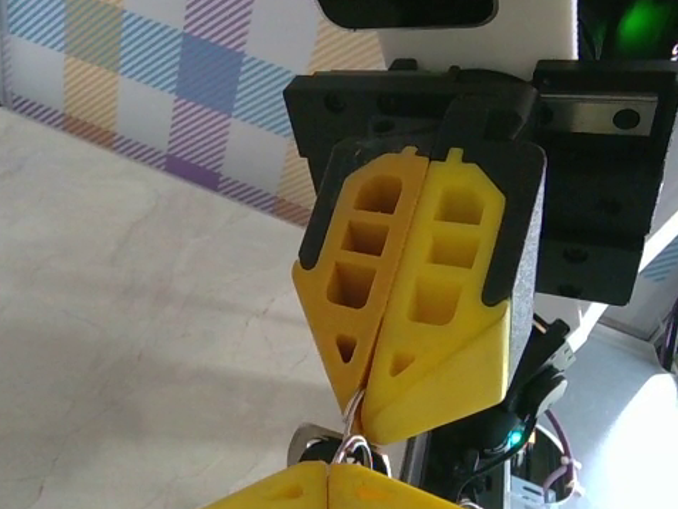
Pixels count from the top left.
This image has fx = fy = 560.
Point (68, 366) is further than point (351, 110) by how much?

11.6 in

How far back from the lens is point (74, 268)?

21.7 in

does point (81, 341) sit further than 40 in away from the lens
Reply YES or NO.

NO

